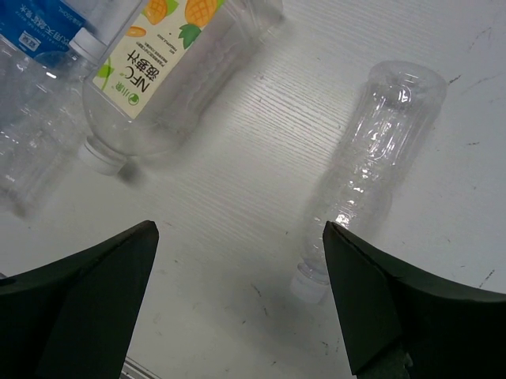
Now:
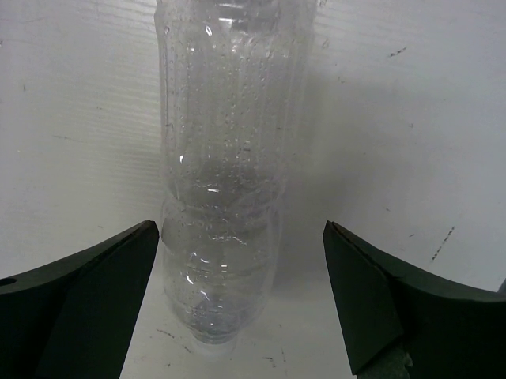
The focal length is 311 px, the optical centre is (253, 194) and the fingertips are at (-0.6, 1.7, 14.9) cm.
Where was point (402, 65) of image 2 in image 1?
[474, 151]
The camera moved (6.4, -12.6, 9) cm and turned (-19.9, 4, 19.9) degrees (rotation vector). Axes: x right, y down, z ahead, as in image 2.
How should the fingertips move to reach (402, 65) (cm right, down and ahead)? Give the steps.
Match in image 1: (474, 151)
Lens distortion: small
Corrected for the turn = (474, 151) rotated by (19.9, -4, -19.9) degrees = (425, -45)
Parallax in y = -45 - 65 = -110 px
Pixels from centre = -45 - 194 = -239 px
Depth = (focal length · move down - pixels from centre · move ahead) / parallax = (311 · (-12.6) - (-239) · 9) / (-110) = (-3918.6 - (-2151)) / (-110) = -1767.6 / (-110) = 16.1 cm
Right of the camera = (x - centre x) · depth / focal length = (402 - 253) · 16.1 / 311 = 7.7 cm
Down from the camera = (y - centre y) · depth / focal length = (65 - 194) · 16.1 / 311 = -6.7 cm
From the fingertips = (right, down, depth) - fingertips = (7.7, -6.7, 16.1) - (-0.6, 1.7, 14.9) = (8.3, -8.4, 1.2) cm
If I closed now, would that point be between the fingertips? no
